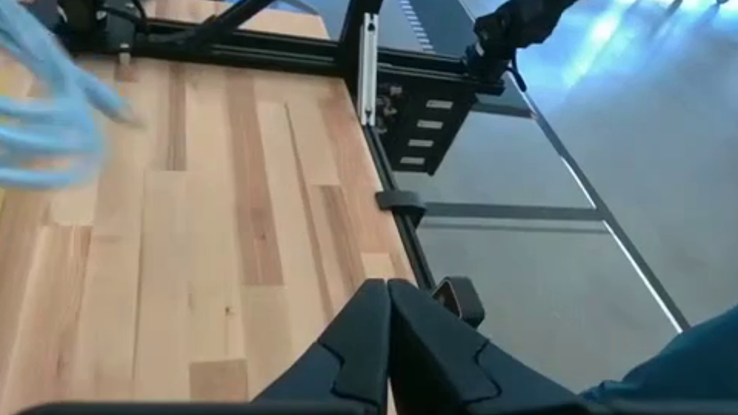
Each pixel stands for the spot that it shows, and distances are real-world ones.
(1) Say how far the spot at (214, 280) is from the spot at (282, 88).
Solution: 34.1 cm
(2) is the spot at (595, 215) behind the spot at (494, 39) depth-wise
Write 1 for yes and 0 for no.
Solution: 1
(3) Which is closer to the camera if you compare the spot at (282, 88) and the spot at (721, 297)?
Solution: the spot at (282, 88)
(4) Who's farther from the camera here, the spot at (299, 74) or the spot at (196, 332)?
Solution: the spot at (299, 74)
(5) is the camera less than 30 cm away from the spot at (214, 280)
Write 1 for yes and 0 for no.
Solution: 0
